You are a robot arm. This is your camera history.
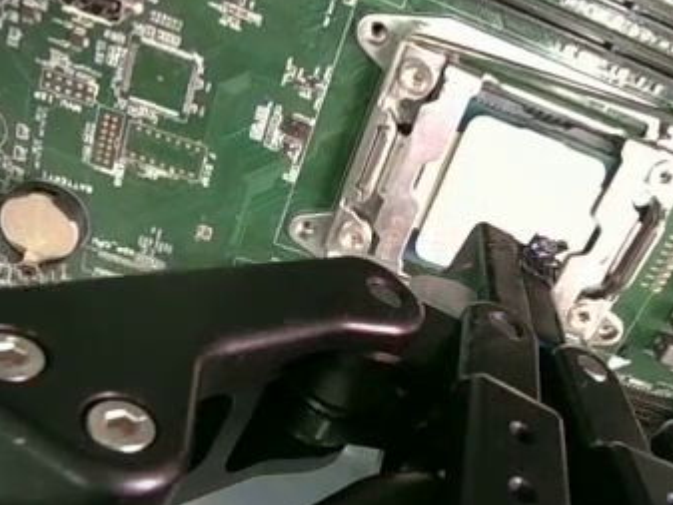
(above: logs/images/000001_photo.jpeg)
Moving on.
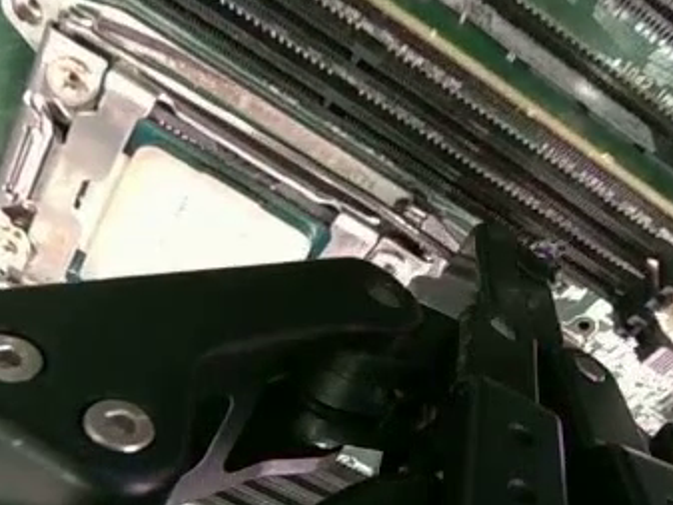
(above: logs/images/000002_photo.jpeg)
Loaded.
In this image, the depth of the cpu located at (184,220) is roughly 17 cm.
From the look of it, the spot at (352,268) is 11 cm from the camera.
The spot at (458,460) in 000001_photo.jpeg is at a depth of 8 cm.
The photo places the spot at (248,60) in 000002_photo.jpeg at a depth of 15 cm.
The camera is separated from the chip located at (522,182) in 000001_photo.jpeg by 20 cm.
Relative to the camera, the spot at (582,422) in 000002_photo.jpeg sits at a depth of 10 cm.
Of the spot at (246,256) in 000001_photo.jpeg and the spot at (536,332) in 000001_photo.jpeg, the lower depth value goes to the spot at (536,332) in 000001_photo.jpeg.
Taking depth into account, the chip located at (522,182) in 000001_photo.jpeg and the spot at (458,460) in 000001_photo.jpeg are 13 cm apart.
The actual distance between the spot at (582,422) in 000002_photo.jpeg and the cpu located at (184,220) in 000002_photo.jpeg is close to 9 cm.
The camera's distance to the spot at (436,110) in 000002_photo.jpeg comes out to 15 cm.
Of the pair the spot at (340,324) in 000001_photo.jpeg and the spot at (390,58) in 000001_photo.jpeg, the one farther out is the spot at (390,58) in 000001_photo.jpeg.
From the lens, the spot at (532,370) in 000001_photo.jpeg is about 11 cm away.
